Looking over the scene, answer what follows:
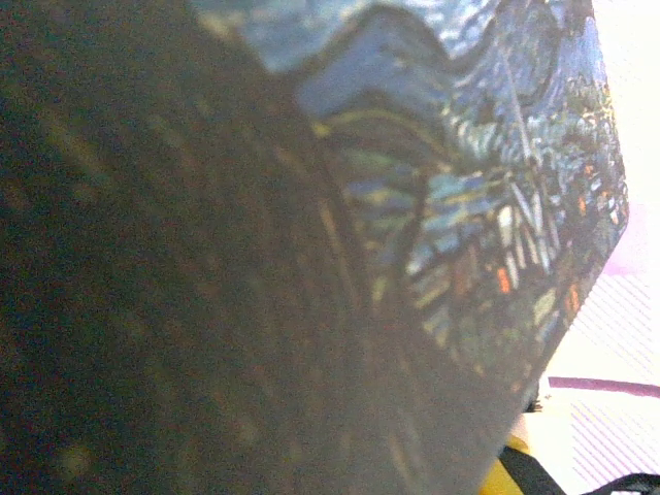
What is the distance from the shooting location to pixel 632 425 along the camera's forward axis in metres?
0.47

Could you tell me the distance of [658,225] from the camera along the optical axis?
18.80 inches

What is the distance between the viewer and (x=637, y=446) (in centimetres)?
46.8

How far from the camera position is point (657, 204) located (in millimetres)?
479

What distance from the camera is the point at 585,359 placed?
492mm

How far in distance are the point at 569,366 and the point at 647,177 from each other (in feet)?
0.81

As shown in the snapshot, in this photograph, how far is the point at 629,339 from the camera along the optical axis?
18.87 inches

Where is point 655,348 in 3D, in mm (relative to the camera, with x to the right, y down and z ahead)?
(389, 116, 471)

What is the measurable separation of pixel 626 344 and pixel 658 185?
196 mm

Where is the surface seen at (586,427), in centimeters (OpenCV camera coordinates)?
(31.6, 21.5, 48.3)

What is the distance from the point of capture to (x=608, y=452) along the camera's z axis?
1.553 ft

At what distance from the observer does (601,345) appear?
487mm

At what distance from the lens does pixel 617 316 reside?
1.591 feet

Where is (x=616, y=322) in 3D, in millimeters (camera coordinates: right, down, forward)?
(353, 89, 485)
